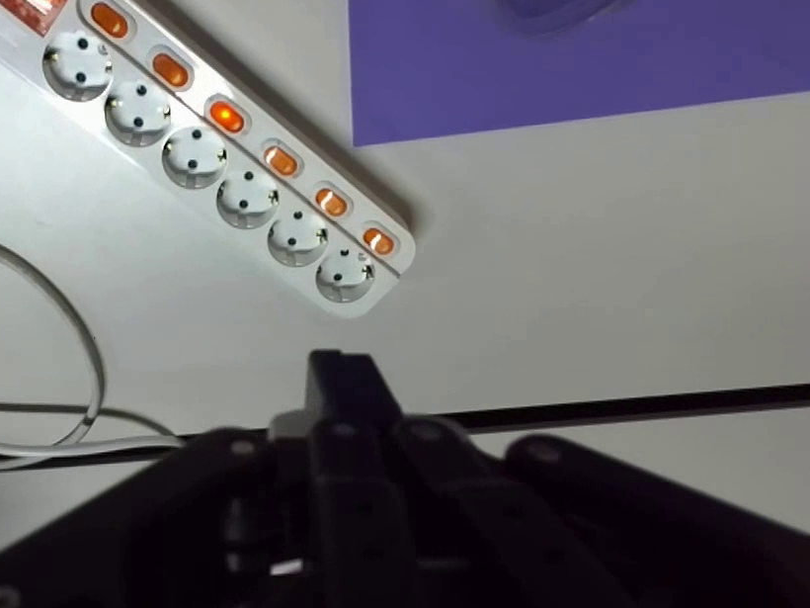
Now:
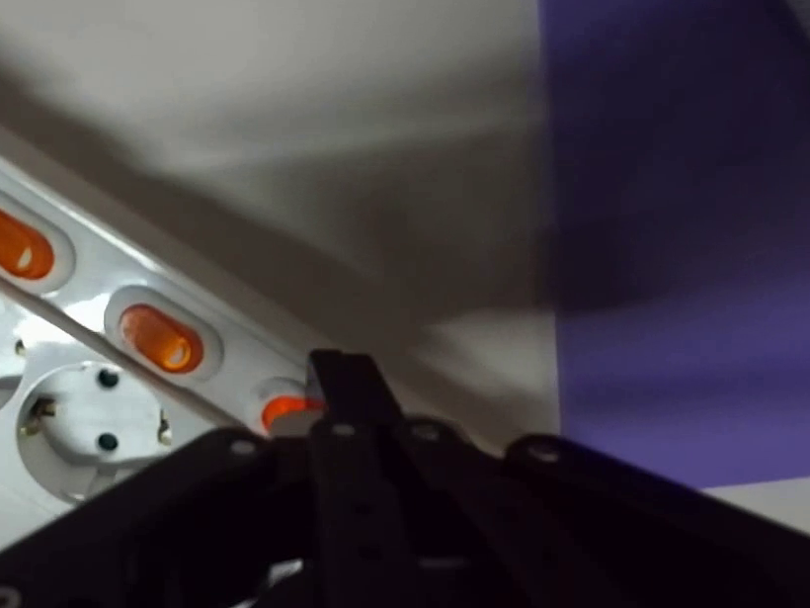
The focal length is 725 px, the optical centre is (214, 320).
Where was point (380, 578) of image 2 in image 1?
on the gripper
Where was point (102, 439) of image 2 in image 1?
[137, 119]
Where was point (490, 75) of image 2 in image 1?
out of view
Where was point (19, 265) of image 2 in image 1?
[113, 31]
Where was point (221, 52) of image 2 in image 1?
out of view
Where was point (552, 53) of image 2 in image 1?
out of view
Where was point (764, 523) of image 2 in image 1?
on the gripper
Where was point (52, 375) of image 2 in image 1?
[121, 83]
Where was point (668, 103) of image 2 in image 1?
out of view
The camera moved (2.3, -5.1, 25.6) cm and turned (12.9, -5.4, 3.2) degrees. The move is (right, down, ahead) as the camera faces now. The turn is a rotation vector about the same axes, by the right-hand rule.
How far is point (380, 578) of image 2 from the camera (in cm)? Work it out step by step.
Match in image 1: it moves with the camera, so can't triangulate
Depth by eye ≈ 8.3 cm
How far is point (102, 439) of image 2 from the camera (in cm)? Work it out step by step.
Match in image 1: (137, 119)
Lens distortion: small
With the camera's turn undone = (137, 119) rotated by (-12.9, 5.4, -3.2) degrees = (201, 290)
Disparity in y = 290 − 439 = -149 px
Pixels from centre = 290 − 320 = -30 px
Depth = (focal length × move down − pixels from centre × move ahead) / disparity = (725 × (-5.1) − (-30) × 25.6) / (-149) = (-3697.5 − (-768)) / (-149) = -2929.5 / (-149) = 19.7 cm
